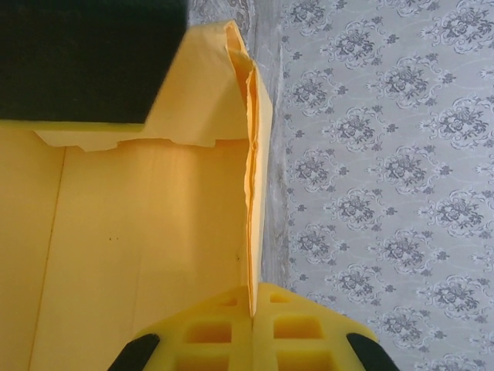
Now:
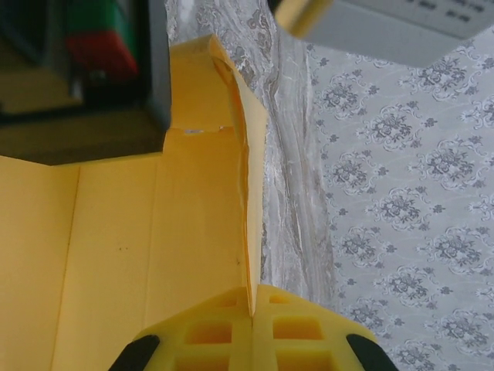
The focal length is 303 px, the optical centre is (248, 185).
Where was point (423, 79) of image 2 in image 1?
[389, 85]
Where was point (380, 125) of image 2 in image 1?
[345, 125]
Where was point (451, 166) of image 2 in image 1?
[406, 172]
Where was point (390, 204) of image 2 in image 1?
[347, 203]
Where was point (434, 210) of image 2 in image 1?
[387, 212]
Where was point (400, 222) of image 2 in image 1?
[355, 221]
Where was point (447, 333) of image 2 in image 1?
[386, 328]
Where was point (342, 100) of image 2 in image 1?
[311, 96]
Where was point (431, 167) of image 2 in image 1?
[389, 171]
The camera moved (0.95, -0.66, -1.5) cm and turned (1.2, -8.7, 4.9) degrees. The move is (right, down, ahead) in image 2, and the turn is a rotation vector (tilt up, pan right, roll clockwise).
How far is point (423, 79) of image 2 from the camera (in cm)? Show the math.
Match in image 1: (389, 85)
Lens distortion: small
With the camera's turn undone = (389, 85) rotated by (-1.2, 8.7, -4.9) degrees = (438, 69)
Parallax in x = 438 - 423 = 15 px
Pixels from centre = 438 - 248 = 190 px
Depth = (focal length * move right - pixels from centre * move ahead) / parallax = (303 * 0.95 - 190 * (-1.5)) / 15 = (287.85 - (-285)) / 15 = 572.85 / 15 = 38.2 cm
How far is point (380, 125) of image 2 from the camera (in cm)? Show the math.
Match in image 1: (345, 125)
Lens distortion: small
With the camera's turn undone = (345, 125) rotated by (-1.2, 8.7, -4.9) degrees = (392, 118)
Parallax in x = 392 - 380 = 12 px
Pixels from centre = 392 - 248 = 144 px
Depth = (focal length * move right - pixels from centre * move ahead) / parallax = (303 * 0.95 - 144 * (-1.5)) / 12 = (287.85 - (-216)) / 12 = 503.85 / 12 = 42.0 cm
